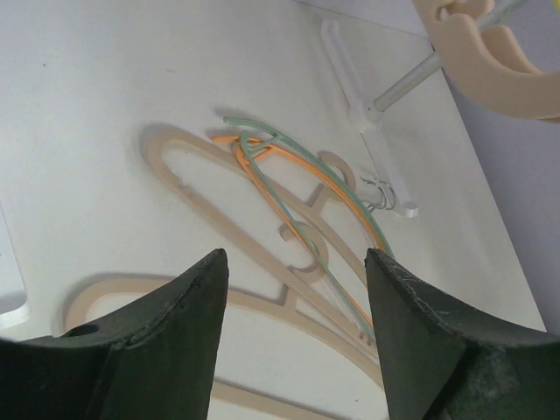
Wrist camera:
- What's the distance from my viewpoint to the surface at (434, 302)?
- ~0.089 meters
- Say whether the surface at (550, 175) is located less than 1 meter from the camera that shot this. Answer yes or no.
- yes
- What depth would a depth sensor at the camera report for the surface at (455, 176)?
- ~0.738 meters
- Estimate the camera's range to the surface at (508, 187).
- ~0.807 meters
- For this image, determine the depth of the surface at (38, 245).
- ~0.351 meters
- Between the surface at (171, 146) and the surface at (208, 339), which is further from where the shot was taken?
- the surface at (171, 146)
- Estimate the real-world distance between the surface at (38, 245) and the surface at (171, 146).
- ~0.173 meters
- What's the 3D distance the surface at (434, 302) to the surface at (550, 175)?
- ~0.837 meters
